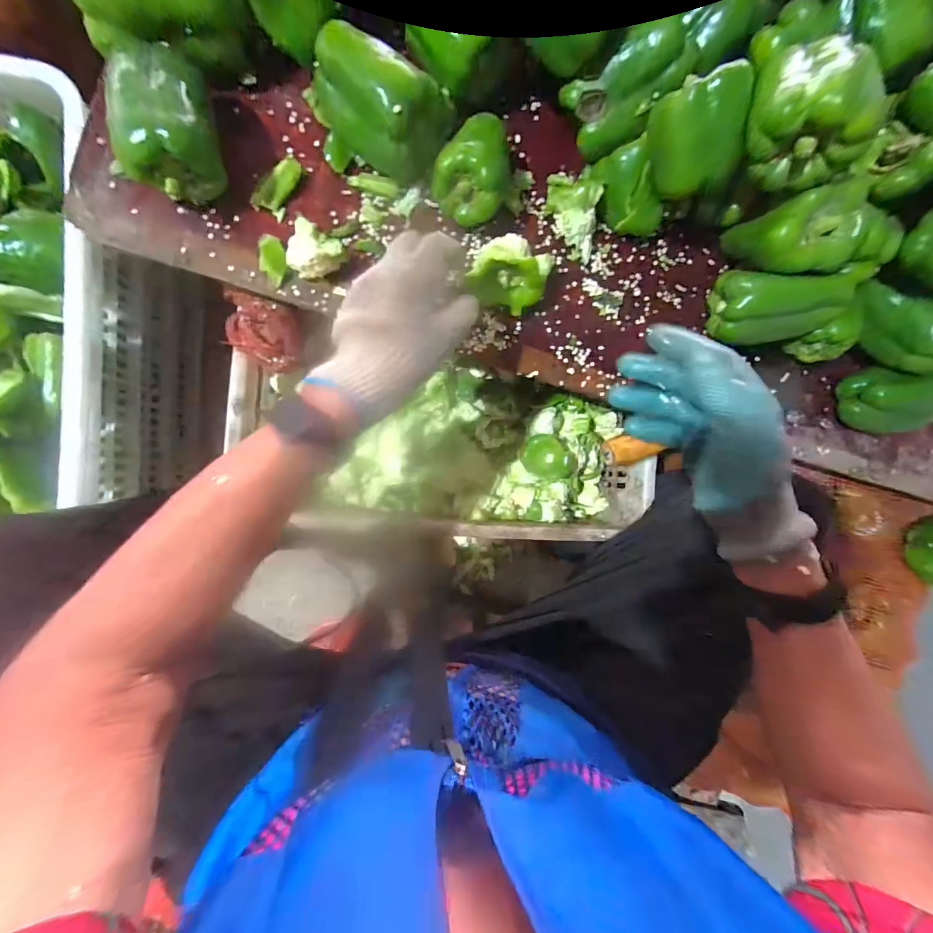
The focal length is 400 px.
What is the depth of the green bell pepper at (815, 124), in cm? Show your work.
Endpoints: (816, 38), (815, 185)
Real size ≈ 11.0 cm
Size in the image = √((816 − 815)² + (185 − 38)²) = 147 px
Depth = focal length × real size / size in the image = 400 × 11.0 / 147 = 29.9 cm
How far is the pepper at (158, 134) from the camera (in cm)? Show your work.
Endpoints: (155, 42), (176, 202)
Real size ≈ 13.0 cm
Size in the image = √((176 − 155)² + (202 − 42)²) = 161 px
Depth = focal length × real size / size in the image = 400 × 13.0 / 161 = 32.3 cm
